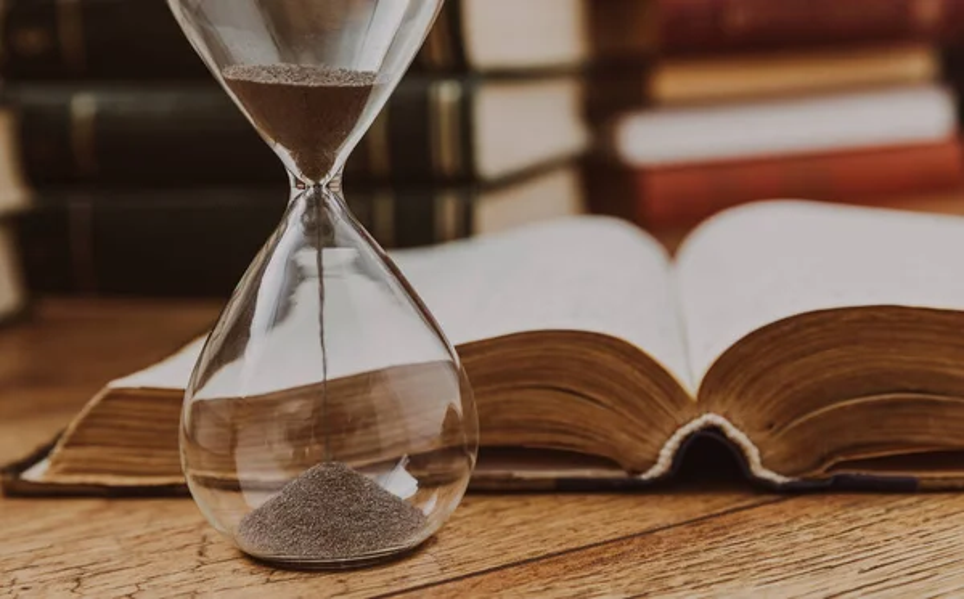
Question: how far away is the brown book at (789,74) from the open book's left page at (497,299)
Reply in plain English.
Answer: It's about 38.7 cm.

